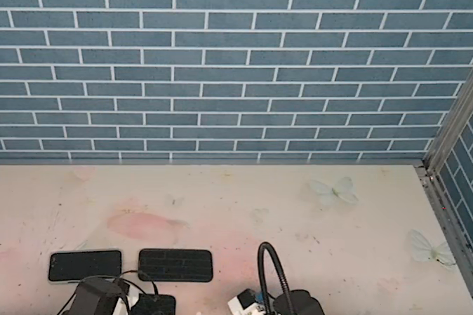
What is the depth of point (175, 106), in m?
1.15
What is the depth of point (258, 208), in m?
1.16
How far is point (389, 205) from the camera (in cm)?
117.5
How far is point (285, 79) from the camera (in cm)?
109.1
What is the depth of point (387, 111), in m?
1.17
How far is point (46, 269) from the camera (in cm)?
104.3
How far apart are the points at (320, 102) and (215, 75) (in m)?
0.25
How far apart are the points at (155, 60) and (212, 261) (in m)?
0.43
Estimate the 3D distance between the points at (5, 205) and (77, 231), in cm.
18.4
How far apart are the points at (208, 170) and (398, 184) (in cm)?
44.8
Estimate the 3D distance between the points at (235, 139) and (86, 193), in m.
0.37
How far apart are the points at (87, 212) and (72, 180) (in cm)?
11.4
